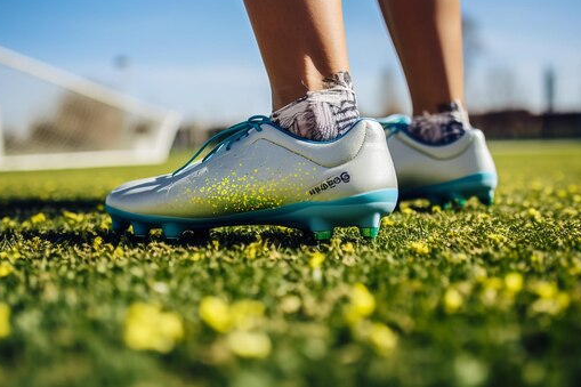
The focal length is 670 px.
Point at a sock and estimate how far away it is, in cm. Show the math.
Position in the image: (322, 110)
Edge pixels: (284, 128), (355, 94)
Size in pixels = √((355 − 284)² + (128 − 94)²) = 79 px
Actual size ≈ 7.2 cm
Depth = focal length × actual size / size in pixels = 670 × 7.2 / 79 = 61.1 cm
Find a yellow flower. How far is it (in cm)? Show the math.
Position in the image: (152, 328)
Edge pixels: (123, 323), (184, 335)
Size in pixels = √((184 − 123)² + (335 − 323)²) = 62 px
Actual size ≈ 3.4 cm
Depth = focal length × actual size / size in pixels = 670 × 3.4 / 62 = 36.7 cm
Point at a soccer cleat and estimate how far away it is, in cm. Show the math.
Position in the image: (267, 183)
Edge pixels: (105, 203), (393, 169)
Size in pixels = √((393 − 105)² + (203 − 169)²) = 290 px
Actual size ≈ 26.6 cm
Depth = focal length × actual size / size in pixels = 670 × 26.6 / 290 = 61.5 cm
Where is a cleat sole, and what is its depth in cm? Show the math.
Position in the image: (282, 216)
Edge pixels: (113, 218), (394, 207)
Size in pixels = √((394 − 113)² + (218 − 207)²) = 281 px
Actual size ≈ 25.2 cm
Depth = focal length × actual size / size in pixels = 670 × 25.2 / 281 = 60.1 cm
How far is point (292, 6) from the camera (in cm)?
60.0
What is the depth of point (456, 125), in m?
0.841
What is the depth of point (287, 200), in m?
0.611
